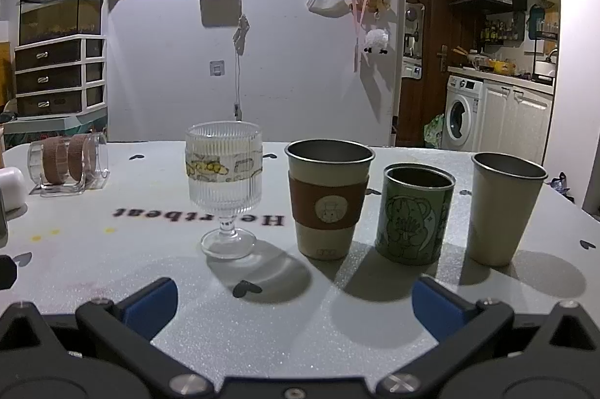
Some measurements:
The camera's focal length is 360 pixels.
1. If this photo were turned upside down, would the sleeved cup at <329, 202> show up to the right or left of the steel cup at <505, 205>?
right
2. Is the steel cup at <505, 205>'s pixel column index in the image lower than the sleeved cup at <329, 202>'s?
no
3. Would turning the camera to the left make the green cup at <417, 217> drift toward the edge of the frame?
yes
